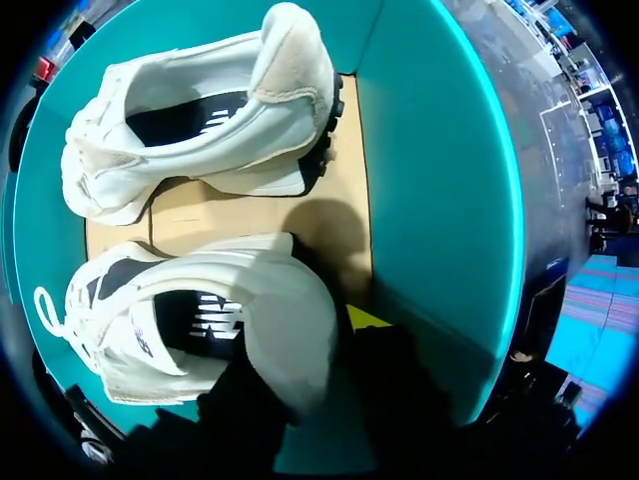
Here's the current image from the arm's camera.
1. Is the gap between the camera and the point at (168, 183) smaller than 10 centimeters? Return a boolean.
false
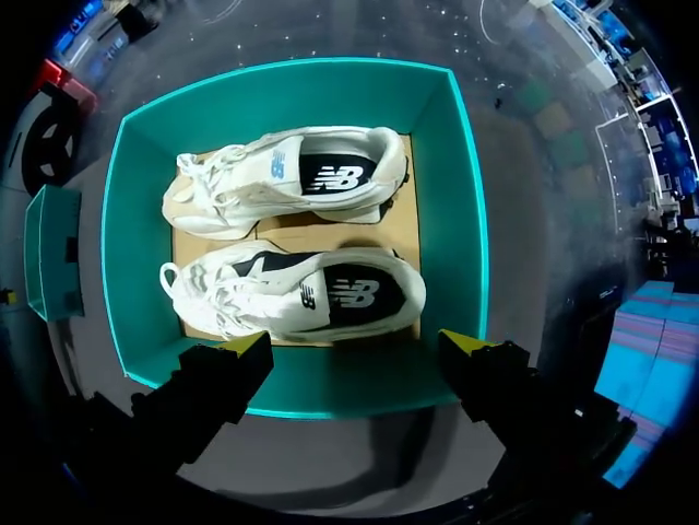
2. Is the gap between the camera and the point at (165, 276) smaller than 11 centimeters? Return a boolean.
false
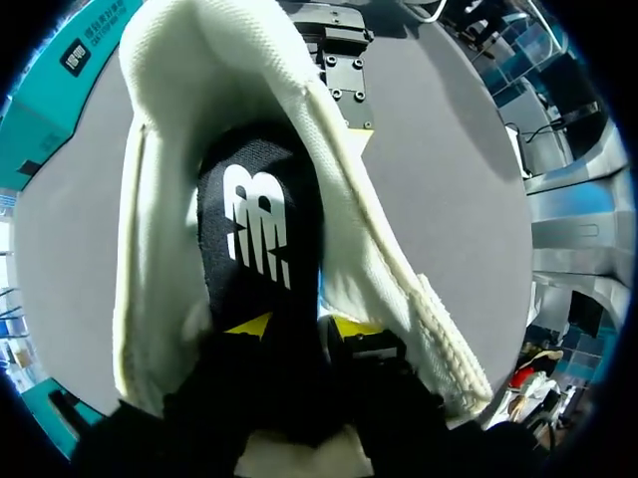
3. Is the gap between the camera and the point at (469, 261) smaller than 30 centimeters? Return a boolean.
true
